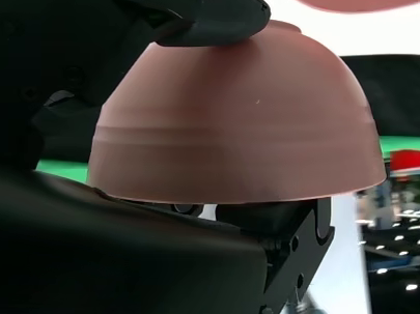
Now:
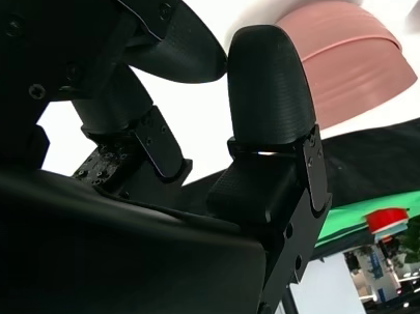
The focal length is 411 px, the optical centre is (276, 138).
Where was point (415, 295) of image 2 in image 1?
[409, 232]
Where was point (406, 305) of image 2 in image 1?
[398, 238]
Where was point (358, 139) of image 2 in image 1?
[406, 66]
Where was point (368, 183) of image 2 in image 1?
[403, 119]
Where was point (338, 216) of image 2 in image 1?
hidden
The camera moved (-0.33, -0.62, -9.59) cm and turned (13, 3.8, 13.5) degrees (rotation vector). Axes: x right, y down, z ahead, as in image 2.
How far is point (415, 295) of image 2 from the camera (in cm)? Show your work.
In image 1: (409, 232)
Lens distortion: small
Without the rotation = (409, 232) rotated by (-13, -3.8, -13.5) degrees = (418, 300)
Disparity in y = 300 - 295 = 5 px, too small to triangulate
Depth ~ 406.6 cm
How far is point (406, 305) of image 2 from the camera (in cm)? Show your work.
In image 1: (398, 238)
Lens distortion: small
Without the rotation = (398, 238) rotated by (-13, -3.8, -13.5) degrees = (409, 309)
Disparity in y = 309 - 305 = 4 px, too small to triangulate
Depth ~ 410.7 cm
